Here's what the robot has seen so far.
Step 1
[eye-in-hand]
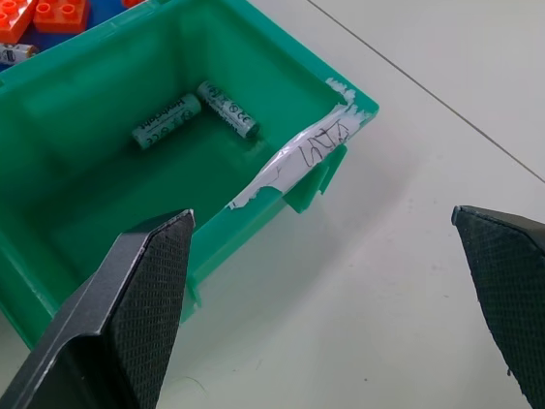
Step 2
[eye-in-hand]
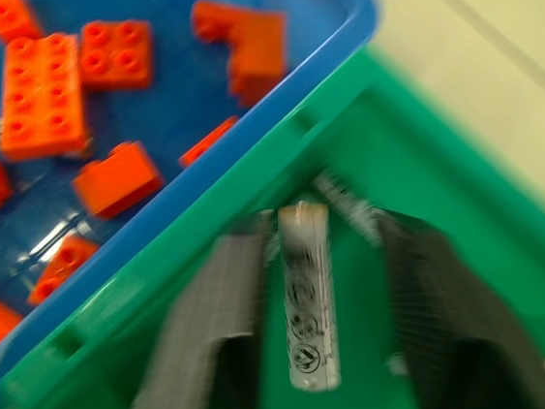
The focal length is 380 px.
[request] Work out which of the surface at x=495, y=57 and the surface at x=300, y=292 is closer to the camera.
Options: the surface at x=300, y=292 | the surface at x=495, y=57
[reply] the surface at x=300, y=292
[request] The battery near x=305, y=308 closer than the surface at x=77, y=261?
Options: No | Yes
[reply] Yes
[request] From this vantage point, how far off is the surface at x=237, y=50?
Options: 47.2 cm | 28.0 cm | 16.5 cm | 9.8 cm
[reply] 16.5 cm
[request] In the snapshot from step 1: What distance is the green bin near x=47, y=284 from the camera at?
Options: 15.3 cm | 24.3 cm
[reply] 15.3 cm
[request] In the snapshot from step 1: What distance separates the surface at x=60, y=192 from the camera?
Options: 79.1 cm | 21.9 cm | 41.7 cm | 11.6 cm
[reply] 21.9 cm
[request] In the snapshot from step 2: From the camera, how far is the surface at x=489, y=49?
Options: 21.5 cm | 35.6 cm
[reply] 21.5 cm
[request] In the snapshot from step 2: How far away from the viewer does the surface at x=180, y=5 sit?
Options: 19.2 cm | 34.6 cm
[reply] 19.2 cm
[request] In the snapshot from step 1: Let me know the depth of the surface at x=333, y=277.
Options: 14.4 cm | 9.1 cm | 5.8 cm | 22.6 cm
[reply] 22.6 cm
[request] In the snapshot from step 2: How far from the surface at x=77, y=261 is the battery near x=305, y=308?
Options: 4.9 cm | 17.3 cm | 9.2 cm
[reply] 9.2 cm
